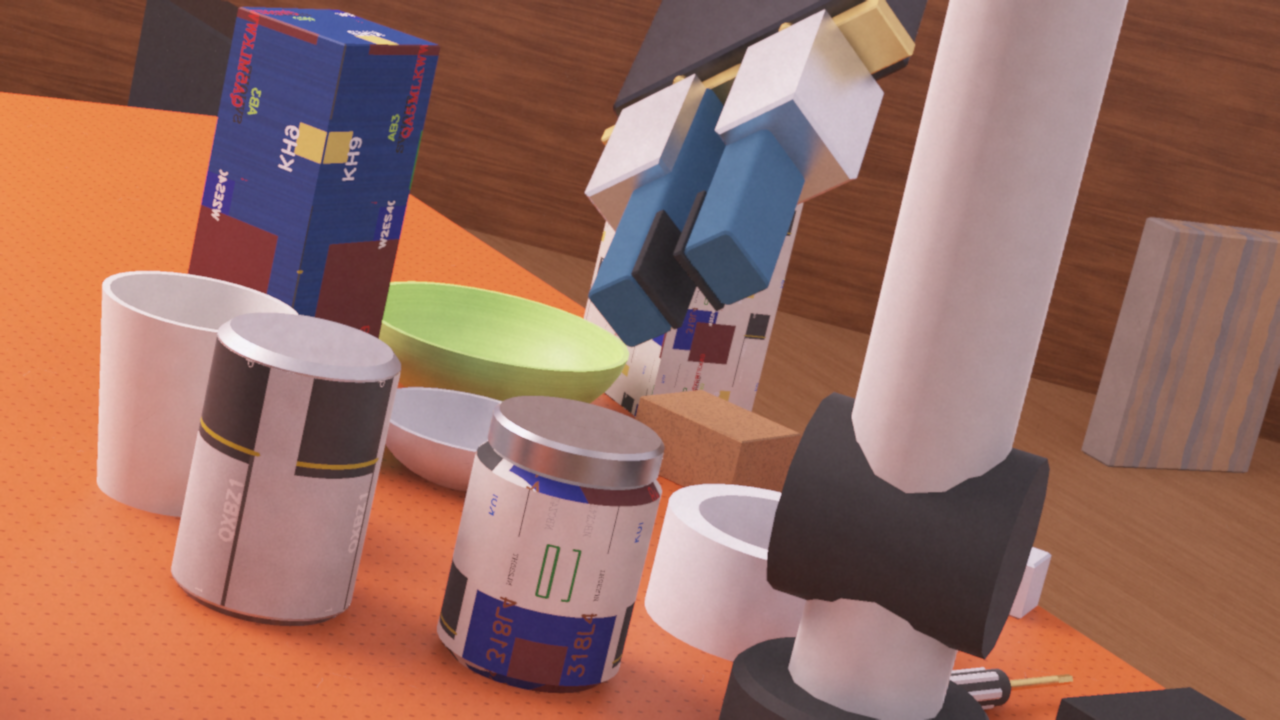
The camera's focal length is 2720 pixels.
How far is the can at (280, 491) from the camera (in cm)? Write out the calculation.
Actual size ≈ 12.5 cm
Edge pixels: (255, 621), (315, 318)
Size in pixels = √((315 - 255)² + (621 - 318)²) = 309 px
Depth = focal length · actual size / size in pixels = 2720 · 12.5 / 309 = 110.0 cm
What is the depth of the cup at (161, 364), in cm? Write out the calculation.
Actual size ≈ 10.4 cm
Edge pixels: (97, 477), (211, 279)
Size in pixels = √((211 - 97)² + (477 - 279)²) = 228 px
Depth = focal length · actual size / size in pixels = 2720 · 10.4 / 228 = 124.1 cm
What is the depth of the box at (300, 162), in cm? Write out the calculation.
Actual size ≈ 9.5 cm
Edge pixels: (213, 144), (410, 185)
Size in pixels = √((410 - 213)² + (185 - 144)²) = 201 px
Depth = focal length · actual size / size in pixels = 2720 · 9.5 / 201 = 128.6 cm
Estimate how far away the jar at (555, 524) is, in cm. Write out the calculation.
Actual size ≈ 11.9 cm
Edge pixels: (519, 687), (584, 402)
Size in pixels = √((584 - 519)² + (687 - 402)²) = 292 px
Depth = focal length · actual size / size in pixels = 2720 · 11.9 / 292 = 110.8 cm
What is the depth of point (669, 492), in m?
1.372
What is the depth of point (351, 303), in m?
1.303
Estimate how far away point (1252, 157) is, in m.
4.589
